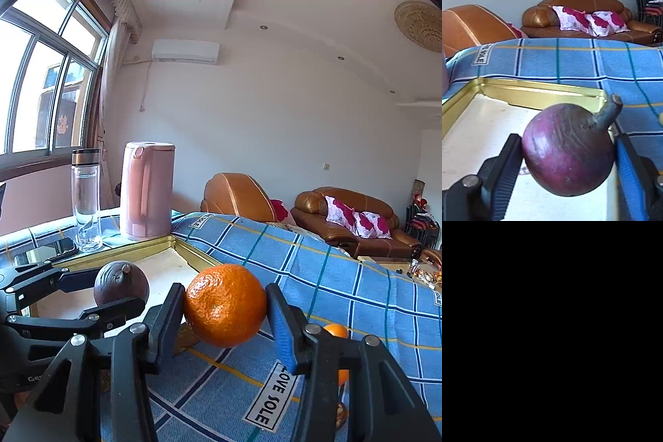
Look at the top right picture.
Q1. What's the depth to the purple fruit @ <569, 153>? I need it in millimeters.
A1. Approx. 98 millimeters.

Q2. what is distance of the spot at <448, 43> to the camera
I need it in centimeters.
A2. Approx. 140.1 centimeters.

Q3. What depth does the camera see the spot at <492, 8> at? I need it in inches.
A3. Approx. 91.7 inches.

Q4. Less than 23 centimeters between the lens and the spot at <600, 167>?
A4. Yes.

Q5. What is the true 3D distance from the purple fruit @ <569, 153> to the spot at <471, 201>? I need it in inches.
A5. Approx. 1.9 inches.

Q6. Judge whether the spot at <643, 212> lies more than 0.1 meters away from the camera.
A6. No.

